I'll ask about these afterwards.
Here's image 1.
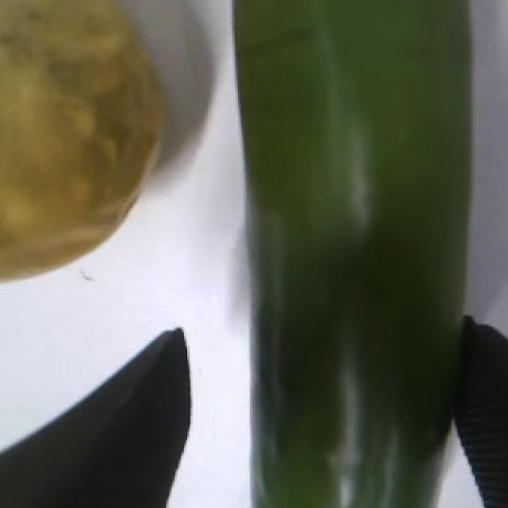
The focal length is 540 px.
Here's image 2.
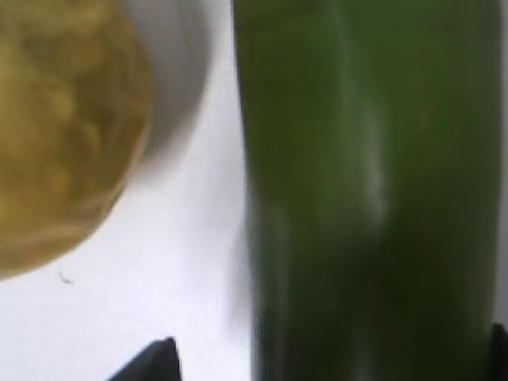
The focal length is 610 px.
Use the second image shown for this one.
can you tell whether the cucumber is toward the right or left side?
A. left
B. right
B

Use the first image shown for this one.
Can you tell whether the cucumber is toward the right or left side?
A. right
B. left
A

